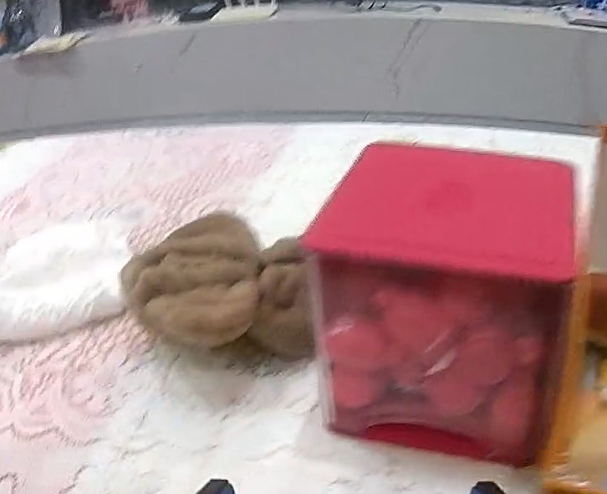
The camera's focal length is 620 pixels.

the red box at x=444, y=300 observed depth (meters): 0.26
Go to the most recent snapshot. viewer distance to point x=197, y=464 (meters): 0.31
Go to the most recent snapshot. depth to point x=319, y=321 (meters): 0.29
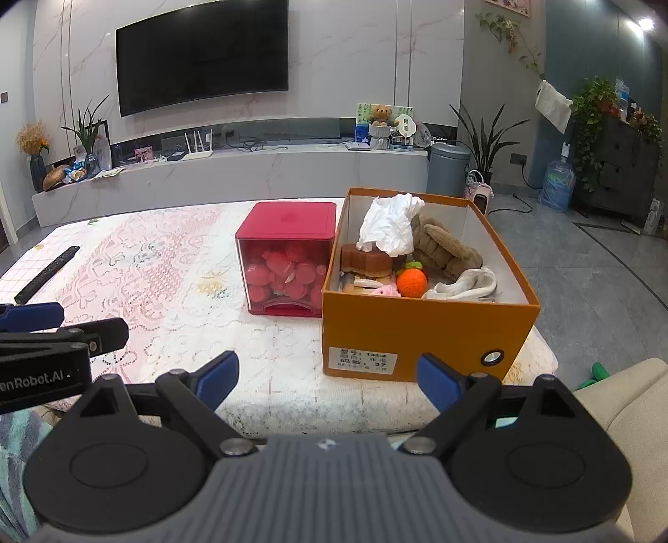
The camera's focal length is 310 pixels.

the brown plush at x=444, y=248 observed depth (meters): 0.39
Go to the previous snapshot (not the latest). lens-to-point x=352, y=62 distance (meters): 1.74
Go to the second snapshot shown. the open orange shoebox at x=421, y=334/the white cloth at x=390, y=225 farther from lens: white cloth
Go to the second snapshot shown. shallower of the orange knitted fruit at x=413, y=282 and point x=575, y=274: orange knitted fruit at x=413, y=282
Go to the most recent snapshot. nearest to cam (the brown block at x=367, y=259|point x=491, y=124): brown block at x=367, y=259
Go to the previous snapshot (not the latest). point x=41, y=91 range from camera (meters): 2.02
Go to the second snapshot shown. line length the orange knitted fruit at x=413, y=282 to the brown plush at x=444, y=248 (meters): 0.06
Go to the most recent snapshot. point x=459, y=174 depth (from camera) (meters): 1.60
